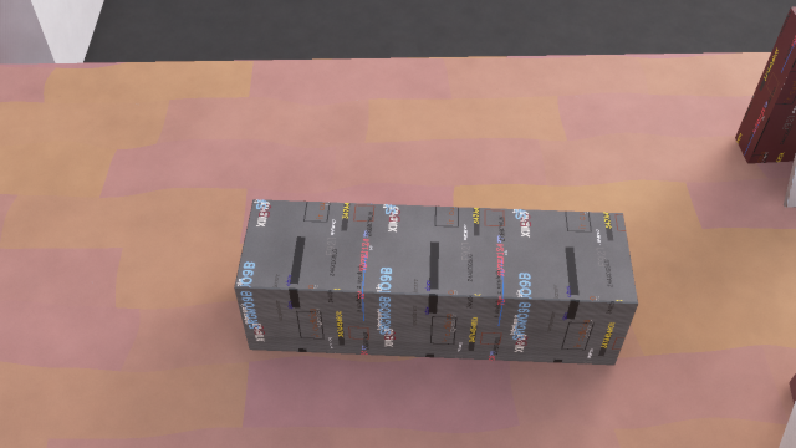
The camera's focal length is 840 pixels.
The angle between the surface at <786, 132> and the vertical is 0°.
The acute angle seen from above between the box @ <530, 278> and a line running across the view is 3°.
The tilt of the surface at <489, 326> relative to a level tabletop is 90°.
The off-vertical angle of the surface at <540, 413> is 90°.
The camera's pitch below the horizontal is 50°.
